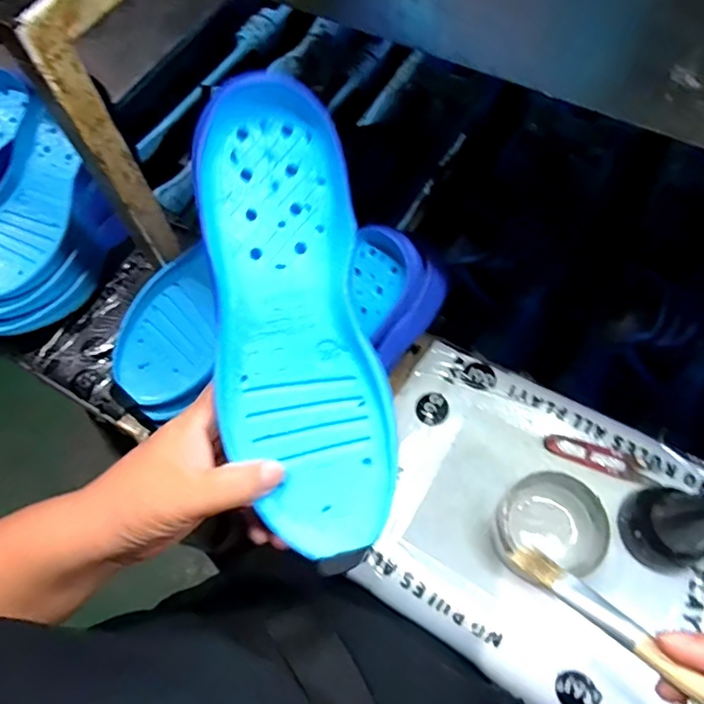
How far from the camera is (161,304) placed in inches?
19.34

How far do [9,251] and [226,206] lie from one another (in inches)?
16.09

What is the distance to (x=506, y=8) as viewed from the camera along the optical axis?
47.4 cm

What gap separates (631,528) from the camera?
1.492 feet

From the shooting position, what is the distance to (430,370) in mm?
544

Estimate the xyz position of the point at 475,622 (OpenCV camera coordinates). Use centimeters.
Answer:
(10.1, 22.3, 44.4)

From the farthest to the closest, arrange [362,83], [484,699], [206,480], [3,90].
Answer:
[362,83] → [3,90] → [484,699] → [206,480]

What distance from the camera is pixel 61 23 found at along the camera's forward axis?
31.2cm

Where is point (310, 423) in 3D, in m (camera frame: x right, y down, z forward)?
(-0.023, 0.041, 0.305)

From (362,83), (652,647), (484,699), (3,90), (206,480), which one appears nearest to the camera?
(652,647)

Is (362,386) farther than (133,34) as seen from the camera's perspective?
No

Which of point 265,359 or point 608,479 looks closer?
point 265,359

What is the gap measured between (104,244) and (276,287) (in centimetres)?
40.3

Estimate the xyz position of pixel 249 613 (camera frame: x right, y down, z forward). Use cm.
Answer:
(-6.6, 17.0, 35.1)

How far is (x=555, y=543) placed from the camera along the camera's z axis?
44.7 cm

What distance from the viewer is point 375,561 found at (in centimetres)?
46.8

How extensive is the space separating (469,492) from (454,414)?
0.075 metres

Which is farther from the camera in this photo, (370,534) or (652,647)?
(370,534)

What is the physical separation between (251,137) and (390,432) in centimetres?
17.6

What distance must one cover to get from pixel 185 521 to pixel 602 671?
14.25 inches

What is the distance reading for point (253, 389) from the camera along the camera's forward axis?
0.301m

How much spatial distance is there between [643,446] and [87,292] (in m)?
0.591

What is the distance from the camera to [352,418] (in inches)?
12.02
